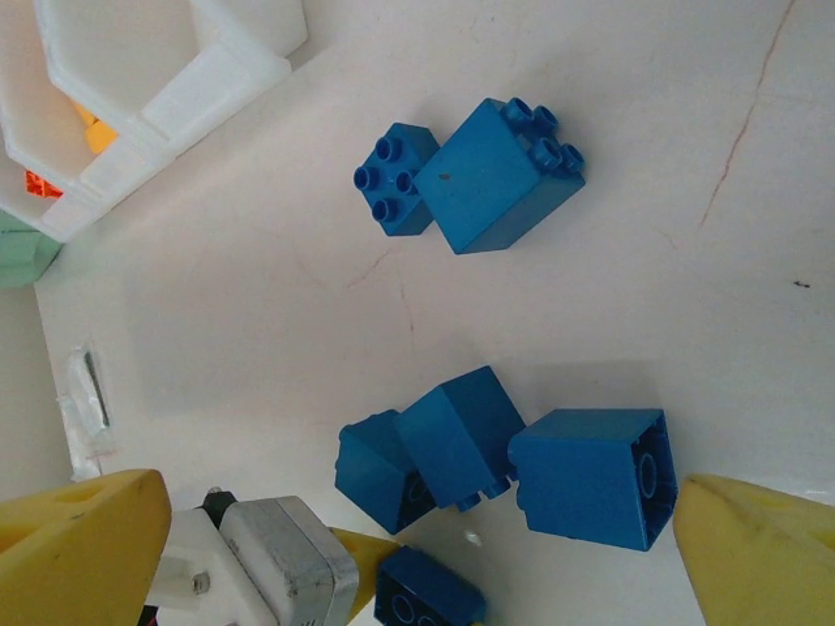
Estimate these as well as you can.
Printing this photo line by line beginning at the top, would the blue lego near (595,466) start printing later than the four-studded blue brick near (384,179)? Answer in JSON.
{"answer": "yes"}

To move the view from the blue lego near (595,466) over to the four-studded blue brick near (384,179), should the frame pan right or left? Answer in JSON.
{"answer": "left"}

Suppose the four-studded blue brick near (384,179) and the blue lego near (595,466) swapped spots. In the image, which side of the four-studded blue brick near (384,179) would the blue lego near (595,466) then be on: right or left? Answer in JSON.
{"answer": "left"}

